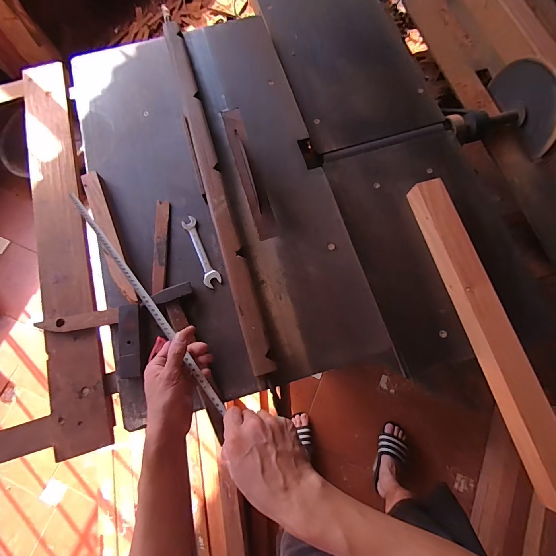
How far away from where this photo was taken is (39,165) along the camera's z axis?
0.684 m

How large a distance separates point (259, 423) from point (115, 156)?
65.3cm

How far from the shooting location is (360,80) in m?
0.759

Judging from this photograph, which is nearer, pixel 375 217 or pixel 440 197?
pixel 440 197

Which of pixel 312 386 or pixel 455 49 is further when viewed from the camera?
pixel 312 386

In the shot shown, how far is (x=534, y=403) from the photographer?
1.712 feet

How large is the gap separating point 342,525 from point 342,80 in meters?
0.865

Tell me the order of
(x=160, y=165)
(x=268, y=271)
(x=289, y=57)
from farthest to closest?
(x=289, y=57)
(x=160, y=165)
(x=268, y=271)

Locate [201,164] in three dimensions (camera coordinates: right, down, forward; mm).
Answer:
(-154, -230, 628)

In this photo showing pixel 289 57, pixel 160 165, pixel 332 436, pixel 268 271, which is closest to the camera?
pixel 268 271

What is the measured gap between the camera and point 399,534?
0.289 meters

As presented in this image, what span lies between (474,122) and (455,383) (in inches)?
37.51

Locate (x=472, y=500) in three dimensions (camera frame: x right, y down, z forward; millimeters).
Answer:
(730, 838, 1167)

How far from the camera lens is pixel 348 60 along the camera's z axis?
778 millimetres

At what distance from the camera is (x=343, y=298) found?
0.598m

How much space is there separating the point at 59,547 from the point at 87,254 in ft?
4.039

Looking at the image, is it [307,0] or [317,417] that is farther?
[317,417]

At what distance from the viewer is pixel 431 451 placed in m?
1.221

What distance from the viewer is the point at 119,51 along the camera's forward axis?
79.0 cm

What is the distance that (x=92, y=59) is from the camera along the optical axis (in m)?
0.778

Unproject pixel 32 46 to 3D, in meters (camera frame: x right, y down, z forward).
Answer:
(-1.189, -1.118, 1.501)

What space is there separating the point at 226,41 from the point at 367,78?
36.5 centimetres

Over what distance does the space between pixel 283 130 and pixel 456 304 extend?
1.666 feet
